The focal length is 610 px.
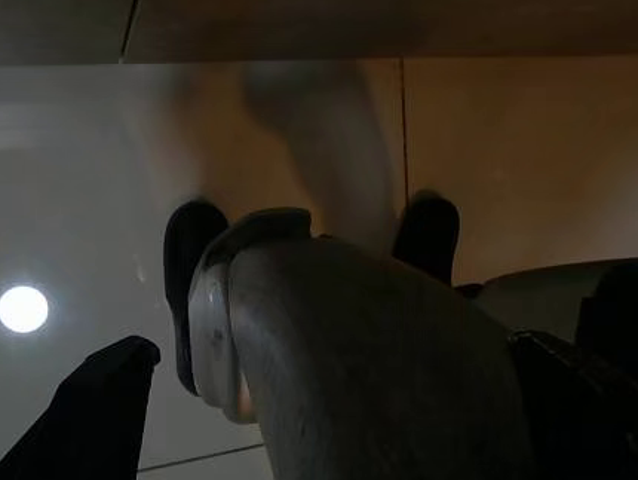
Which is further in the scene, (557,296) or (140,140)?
(140,140)

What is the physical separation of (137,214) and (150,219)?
13mm

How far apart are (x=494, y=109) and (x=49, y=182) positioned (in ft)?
1.50

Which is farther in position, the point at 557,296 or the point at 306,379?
the point at 557,296

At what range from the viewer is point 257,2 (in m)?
0.40

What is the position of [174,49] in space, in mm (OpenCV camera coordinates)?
(-121, -159, 510)

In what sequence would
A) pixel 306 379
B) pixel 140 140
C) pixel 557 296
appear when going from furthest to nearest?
1. pixel 140 140
2. pixel 557 296
3. pixel 306 379

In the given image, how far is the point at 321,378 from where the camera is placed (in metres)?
0.13

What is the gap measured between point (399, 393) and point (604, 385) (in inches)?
1.69

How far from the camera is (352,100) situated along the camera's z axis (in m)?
0.62

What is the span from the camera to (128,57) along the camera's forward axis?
523mm

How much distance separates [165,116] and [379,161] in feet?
0.73

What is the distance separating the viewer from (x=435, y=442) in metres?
0.11

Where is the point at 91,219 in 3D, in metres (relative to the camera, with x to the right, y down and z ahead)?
(-0.214, -0.020, 0.560)

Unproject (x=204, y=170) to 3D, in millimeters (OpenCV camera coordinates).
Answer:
(-111, -67, 584)

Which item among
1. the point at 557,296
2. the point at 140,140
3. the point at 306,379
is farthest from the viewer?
the point at 140,140

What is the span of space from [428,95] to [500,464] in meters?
0.57

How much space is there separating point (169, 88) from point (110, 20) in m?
0.16

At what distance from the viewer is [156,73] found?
56.2 centimetres

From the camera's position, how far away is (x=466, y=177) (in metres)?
0.65

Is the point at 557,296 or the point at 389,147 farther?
the point at 389,147

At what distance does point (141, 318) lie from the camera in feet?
1.91

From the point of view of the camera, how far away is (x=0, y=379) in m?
0.55
